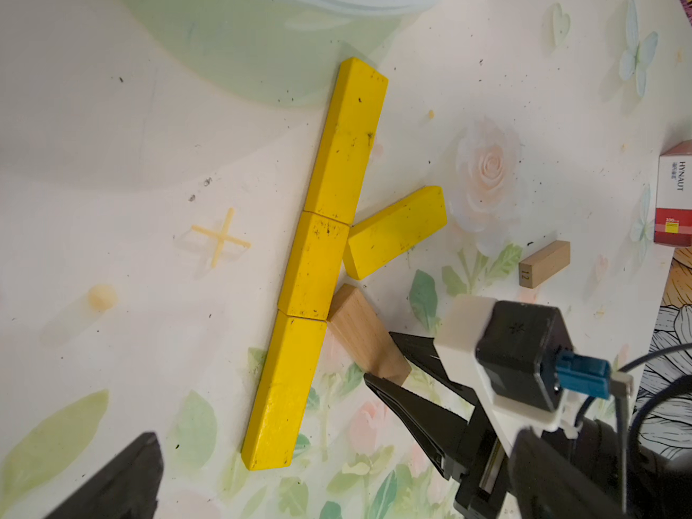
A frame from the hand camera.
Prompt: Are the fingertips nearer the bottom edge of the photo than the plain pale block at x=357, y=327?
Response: yes

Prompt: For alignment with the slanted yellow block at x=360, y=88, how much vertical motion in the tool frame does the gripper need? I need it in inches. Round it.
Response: up 3

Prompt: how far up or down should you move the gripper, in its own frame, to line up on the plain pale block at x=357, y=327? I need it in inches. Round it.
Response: down 3

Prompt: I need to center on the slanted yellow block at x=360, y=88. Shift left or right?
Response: right

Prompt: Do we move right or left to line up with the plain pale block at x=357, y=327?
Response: right

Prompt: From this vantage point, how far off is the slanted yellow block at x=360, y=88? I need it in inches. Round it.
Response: 9

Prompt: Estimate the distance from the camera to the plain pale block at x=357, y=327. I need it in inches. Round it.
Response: 10

